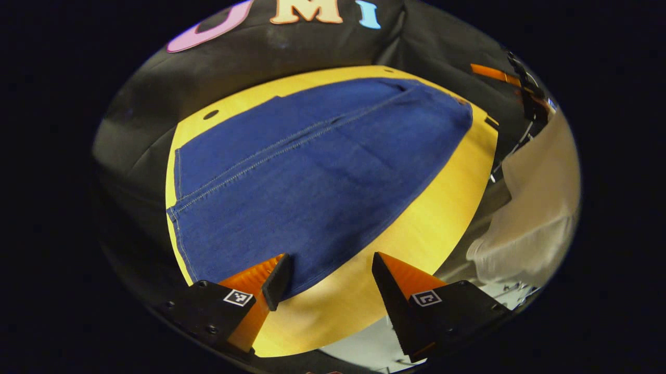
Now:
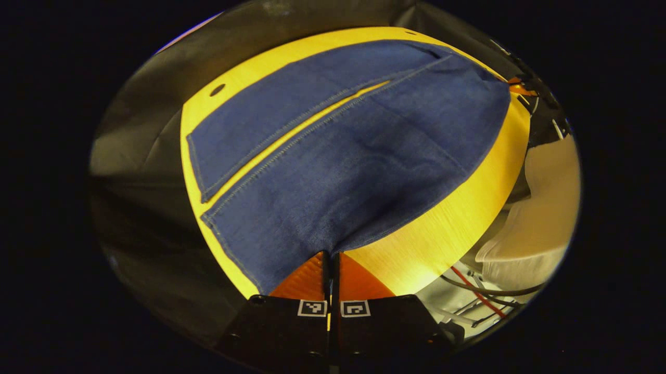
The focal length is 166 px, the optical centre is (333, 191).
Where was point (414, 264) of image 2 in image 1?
hidden
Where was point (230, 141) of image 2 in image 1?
[214, 158]
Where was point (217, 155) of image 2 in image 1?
[200, 169]
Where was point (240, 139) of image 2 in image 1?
[223, 157]
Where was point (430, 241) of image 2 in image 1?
[400, 250]
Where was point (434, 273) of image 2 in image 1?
hidden
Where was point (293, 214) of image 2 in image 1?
[260, 222]
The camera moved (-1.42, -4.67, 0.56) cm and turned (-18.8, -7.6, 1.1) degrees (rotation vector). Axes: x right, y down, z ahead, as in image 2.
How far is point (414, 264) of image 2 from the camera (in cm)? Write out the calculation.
Same point in image 1: hidden, so can't triangulate
Depth ~ 15.4 cm
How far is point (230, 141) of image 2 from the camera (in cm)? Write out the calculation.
Same point in image 1: (214, 158)
Lens distortion: too large to triangulate
Depth ~ 21.9 cm
